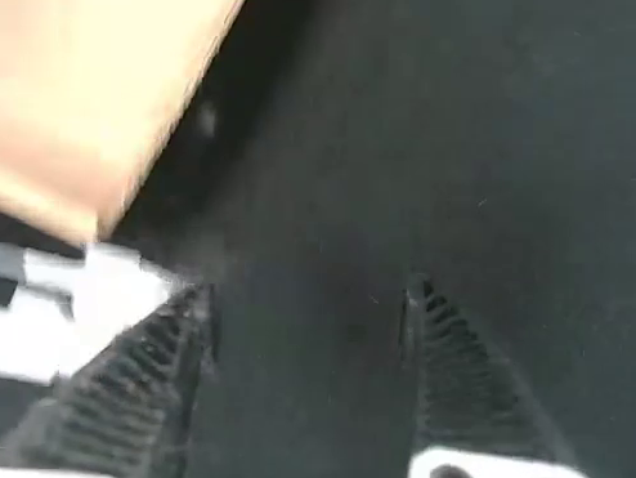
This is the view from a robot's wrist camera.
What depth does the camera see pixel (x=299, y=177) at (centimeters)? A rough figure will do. Depth: 22cm.
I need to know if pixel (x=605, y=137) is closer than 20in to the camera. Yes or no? Yes.
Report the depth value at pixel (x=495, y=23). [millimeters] The camera is 253mm from pixel (x=495, y=23).
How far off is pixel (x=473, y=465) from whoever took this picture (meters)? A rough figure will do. 0.08m from the camera.
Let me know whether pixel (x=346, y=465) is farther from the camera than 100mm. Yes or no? Yes.
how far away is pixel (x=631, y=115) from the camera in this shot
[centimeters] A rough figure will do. About 28cm from the camera.
